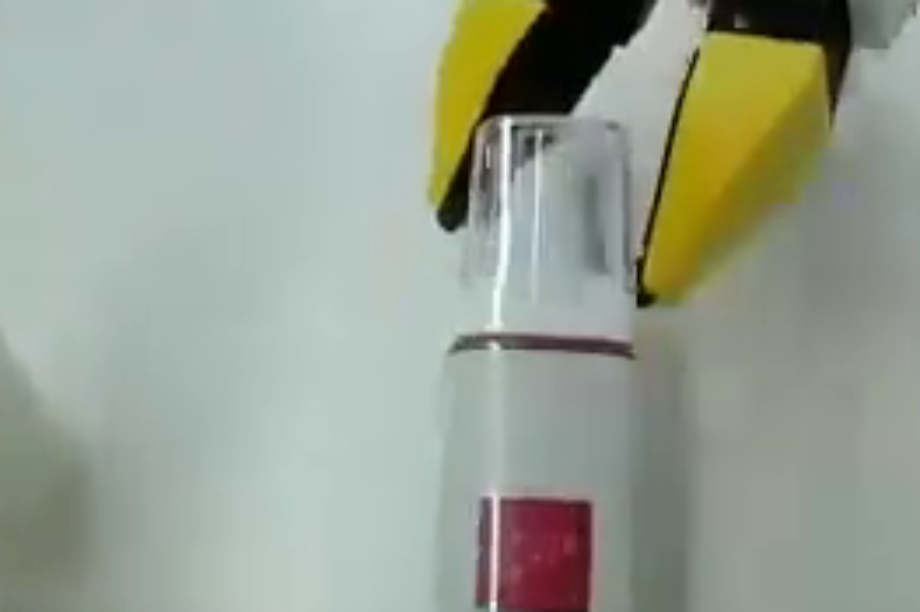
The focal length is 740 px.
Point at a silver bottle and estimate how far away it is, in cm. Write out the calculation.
Position in the image: (533, 533)
Opposite edges: (443, 506), (632, 515)
Size in the image = √((632 − 443)² + (515 − 506)²) = 189 px
Actual size ≈ 2.7 cm
Depth = focal length × actual size / size in the image = 740 × 2.7 / 189 = 10.6 cm
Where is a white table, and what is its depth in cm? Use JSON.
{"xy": [190, 113], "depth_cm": 24.2}
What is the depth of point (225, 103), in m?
0.245
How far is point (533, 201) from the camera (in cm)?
11.1
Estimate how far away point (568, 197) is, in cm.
11.1
